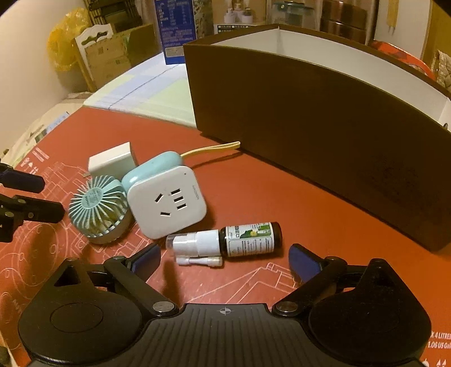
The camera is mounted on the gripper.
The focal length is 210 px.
Query: Is the socket cube at (166, 202) narrower than 10 cm or not?
1. Yes 2. No
Result: 1
Query: To move the socket cube at (166, 202) onto the spot where the spray bottle at (228, 240) is, which way and how far in camera left/right, up/down and forward/back?
1. left: 5 cm, down: 3 cm, back: 1 cm 2. left: 5 cm, up: 3 cm, back: 1 cm 3. right: 5 cm, up: 3 cm, back: 1 cm 4. right: 5 cm, down: 3 cm, back: 1 cm
Result: 4
